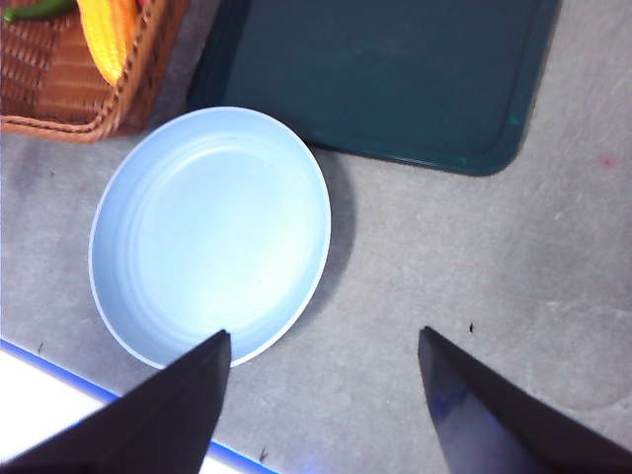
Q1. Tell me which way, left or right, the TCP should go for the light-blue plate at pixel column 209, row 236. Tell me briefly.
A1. Left!

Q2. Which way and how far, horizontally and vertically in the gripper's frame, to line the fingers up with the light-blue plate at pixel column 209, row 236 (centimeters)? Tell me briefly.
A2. You'd move 9.0 cm left and 5.5 cm down.

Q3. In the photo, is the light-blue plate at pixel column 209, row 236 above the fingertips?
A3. Yes.

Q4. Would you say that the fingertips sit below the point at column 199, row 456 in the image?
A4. No.

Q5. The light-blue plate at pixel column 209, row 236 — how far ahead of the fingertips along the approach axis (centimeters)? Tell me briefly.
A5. It's 22.2 cm.

